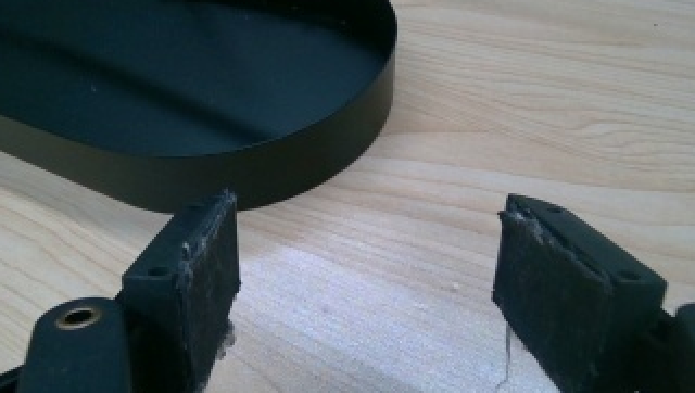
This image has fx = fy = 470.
Query: Does the surface at (237, 363) fall at a range of less than 6 centimetres from the camera?
Result: No.
Query: What's the spatial distance between the surface at (77, 294) and the surface at (680, 292)? A rough figure will do. Spell it out.
Result: Nineteen centimetres.
Query: How much further away from here is the surface at (378, 5) than the surface at (42, 233)? A rough figure will do. Spell it out.
Result: Five centimetres.
Query: Give me the depth of the surface at (680, 292). A rough figure will do. Spell it out.
Result: Fifteen centimetres.
